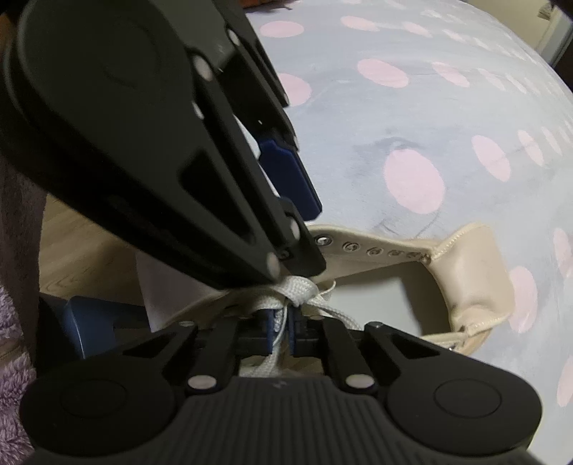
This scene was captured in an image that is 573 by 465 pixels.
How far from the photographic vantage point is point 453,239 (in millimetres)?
156

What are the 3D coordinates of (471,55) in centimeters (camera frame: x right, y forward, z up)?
(36.9, 32.7, 36.5)

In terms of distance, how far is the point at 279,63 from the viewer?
0.866 ft

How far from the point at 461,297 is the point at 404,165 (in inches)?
5.00

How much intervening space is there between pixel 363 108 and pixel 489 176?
0.154 metres

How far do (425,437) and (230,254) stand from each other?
6.2 centimetres

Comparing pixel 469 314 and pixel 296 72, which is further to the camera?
pixel 296 72

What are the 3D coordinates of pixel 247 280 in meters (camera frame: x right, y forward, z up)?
(-0.012, 0.084, -0.013)

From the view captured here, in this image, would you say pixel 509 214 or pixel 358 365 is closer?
pixel 358 365

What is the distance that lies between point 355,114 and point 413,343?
0.227m

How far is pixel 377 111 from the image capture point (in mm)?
237

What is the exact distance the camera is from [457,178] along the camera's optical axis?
0.695 ft

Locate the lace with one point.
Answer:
(297, 292)

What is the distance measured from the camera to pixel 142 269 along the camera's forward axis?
18.2 centimetres

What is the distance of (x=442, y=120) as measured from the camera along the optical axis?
0.240m

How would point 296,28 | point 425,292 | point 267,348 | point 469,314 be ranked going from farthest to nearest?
point 296,28, point 425,292, point 469,314, point 267,348

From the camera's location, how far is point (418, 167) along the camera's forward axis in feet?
0.701

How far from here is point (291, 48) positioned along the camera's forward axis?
0.278 meters
